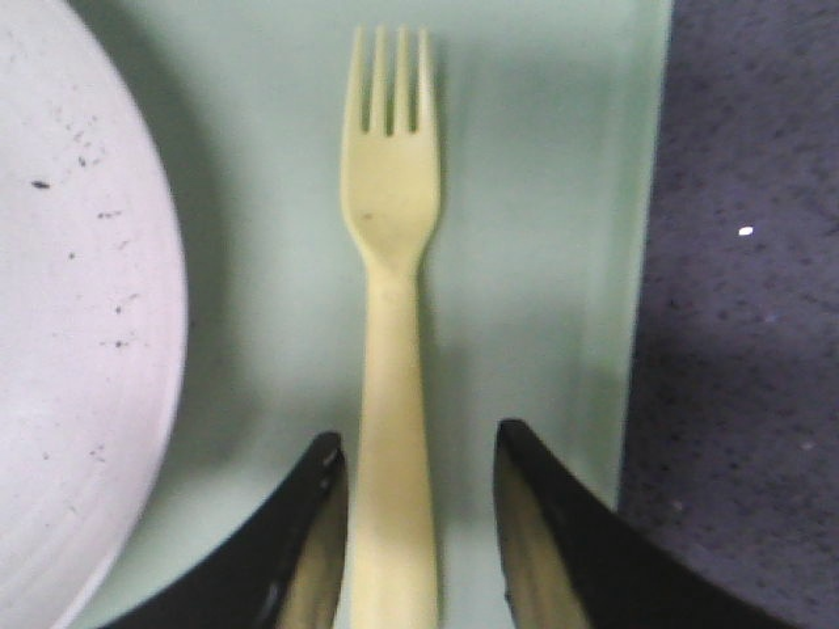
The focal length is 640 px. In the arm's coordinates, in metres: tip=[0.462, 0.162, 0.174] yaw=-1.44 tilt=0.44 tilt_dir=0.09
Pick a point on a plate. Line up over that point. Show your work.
Plate: at (92, 258)
Spot straight below the gripper: (427, 441)
Gap right in the picture ≈ -0.081 m
Gap up in the picture ≈ 0.047 m
Picture right, in the arm's axes = (cos(yaw), sin(yaw)) = (cos(-1.44), sin(-1.44)) = (0.130, -0.991)
Picture up, in the arm's axes = (-sin(yaw), cos(yaw)) = (0.991, 0.130)
Move = gap right × picture right + gap up × picture up = -0.081 × (0.130, -0.991) + 0.047 × (0.991, 0.130) = (0.036, 0.086) m
Goal = tip + move = (0.462, 0.162) + (0.036, 0.086) = (0.498, 0.248) m
Distance to move = √(0.036² + 0.086²) = 0.093 m
Lined up before the move (within 0.02 m)? 0.093 ≥ 0.02, so no
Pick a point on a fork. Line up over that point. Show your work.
Fork: at (388, 151)
Spot straight below the gripper: (427, 441)
Gap right in the picture ≈ -0.008 m
Gap up in the picture ≈ 0.074 m
Picture right, in the arm's axes = (cos(yaw), sin(yaw)) = (cos(-1.44), sin(-1.44)) = (0.130, -0.991)
Picture up, in the arm's axes = (-sin(yaw), cos(yaw)) = (0.991, 0.130)
Move = gap right × picture right + gap up × picture up = -0.008 × (0.130, -0.991) + 0.074 × (0.991, 0.130) = (0.072, 0.018) m
Goal = tip + move = (0.462, 0.162) + (0.072, 0.018) = (0.534, 0.180) m
Distance to move = √(0.072² + 0.018²) = 0.074 m
Lined up before the move (within 0.02 m)? 0.074 ≥ 0.02, so no
